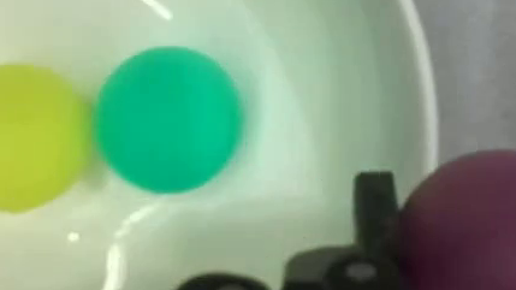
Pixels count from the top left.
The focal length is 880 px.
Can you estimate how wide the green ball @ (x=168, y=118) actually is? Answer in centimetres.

About 4.0 cm.

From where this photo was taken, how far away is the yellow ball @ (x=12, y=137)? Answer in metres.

About 0.235 m.

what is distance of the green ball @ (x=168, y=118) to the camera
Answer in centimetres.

About 23.2 cm.

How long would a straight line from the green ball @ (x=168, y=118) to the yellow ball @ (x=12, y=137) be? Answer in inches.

About 1.7 in.

